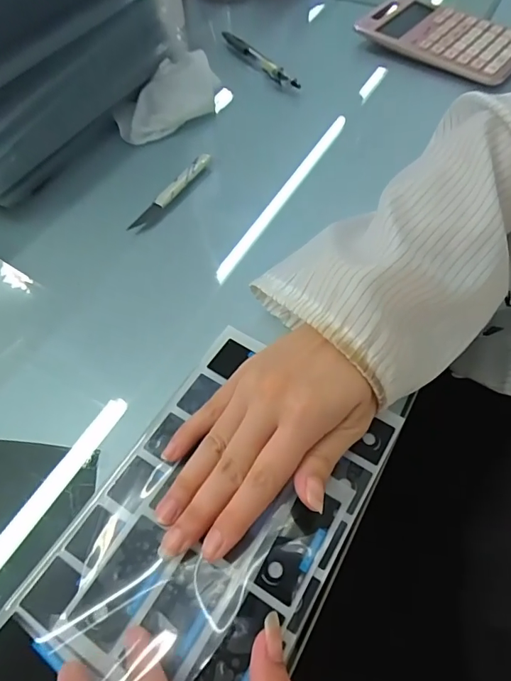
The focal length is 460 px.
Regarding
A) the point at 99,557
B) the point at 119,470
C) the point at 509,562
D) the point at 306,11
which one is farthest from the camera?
the point at 306,11

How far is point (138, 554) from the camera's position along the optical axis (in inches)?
9.65

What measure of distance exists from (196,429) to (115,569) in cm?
8.4

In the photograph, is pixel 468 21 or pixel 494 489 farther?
pixel 468 21

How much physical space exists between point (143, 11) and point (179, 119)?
10.6cm

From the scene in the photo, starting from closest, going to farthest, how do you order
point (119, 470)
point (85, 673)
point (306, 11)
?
point (85, 673)
point (119, 470)
point (306, 11)

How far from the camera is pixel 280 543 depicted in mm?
247

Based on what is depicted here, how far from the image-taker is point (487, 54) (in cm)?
47.8

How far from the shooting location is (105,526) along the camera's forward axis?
0.835 ft

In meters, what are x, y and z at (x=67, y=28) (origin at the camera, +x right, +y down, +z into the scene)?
(-0.160, -0.266, 0.389)

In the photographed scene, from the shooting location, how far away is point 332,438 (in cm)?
24.5

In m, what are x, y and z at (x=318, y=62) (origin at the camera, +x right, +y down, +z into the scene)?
(0.105, -0.463, 0.761)

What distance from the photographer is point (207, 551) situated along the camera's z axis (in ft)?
0.736

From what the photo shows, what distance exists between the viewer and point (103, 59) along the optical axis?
43.4 centimetres

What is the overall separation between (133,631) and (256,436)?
4.40 inches

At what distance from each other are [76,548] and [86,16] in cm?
42.5

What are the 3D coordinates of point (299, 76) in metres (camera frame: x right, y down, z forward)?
(0.077, -0.464, 0.805)

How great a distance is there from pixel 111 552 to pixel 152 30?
484mm

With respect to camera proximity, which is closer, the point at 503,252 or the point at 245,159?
the point at 503,252

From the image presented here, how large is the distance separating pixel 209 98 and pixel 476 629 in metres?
0.556

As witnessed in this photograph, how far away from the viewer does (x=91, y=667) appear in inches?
8.62

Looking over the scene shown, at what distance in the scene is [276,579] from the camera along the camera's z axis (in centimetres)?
23.8

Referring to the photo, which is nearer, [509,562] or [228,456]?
[228,456]
